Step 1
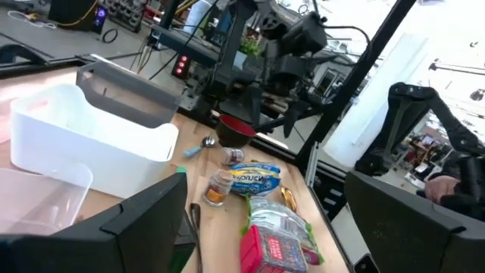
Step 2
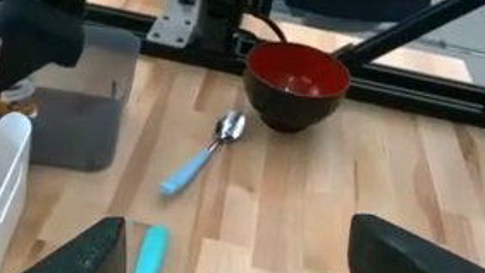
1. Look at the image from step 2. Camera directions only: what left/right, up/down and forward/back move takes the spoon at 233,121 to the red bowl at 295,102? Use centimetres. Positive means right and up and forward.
[+6.0, +1.8, -3.5]
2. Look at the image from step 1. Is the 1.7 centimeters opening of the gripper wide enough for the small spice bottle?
no
